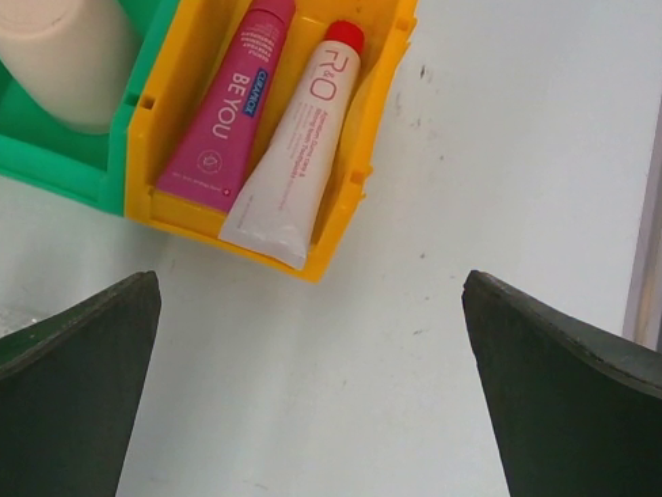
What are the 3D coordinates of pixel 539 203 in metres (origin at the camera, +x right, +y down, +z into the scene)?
(0.141, -0.031, 0.362)

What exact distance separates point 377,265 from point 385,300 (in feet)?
0.076

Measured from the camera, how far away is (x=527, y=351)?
0.110 meters

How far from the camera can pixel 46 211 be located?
1.081ft

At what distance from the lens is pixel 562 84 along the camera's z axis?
0.372 meters

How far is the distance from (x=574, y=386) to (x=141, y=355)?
100 mm

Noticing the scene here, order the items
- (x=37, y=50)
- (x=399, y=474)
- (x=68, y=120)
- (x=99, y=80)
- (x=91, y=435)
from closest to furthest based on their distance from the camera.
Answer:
(x=91, y=435)
(x=37, y=50)
(x=99, y=80)
(x=68, y=120)
(x=399, y=474)

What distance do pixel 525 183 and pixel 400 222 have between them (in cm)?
9.1

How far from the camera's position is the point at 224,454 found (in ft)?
1.071

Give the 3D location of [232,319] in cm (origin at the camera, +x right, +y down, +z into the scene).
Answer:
(-6.2, 4.5, 33.4)

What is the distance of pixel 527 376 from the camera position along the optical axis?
110mm

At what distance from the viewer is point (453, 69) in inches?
14.40

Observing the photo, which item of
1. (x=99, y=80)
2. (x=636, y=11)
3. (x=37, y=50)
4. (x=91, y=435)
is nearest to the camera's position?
(x=91, y=435)

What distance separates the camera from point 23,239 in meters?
0.326

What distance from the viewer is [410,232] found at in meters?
0.351

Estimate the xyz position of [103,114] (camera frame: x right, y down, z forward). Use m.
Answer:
(-0.137, -0.080, 0.310)

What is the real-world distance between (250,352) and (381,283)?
9.4 cm

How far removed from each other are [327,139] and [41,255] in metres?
0.194

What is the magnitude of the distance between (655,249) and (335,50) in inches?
10.12

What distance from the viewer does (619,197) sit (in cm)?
36.7

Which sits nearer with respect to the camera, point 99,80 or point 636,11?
point 99,80

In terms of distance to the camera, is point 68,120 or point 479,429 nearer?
point 68,120

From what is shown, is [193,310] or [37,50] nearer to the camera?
[37,50]
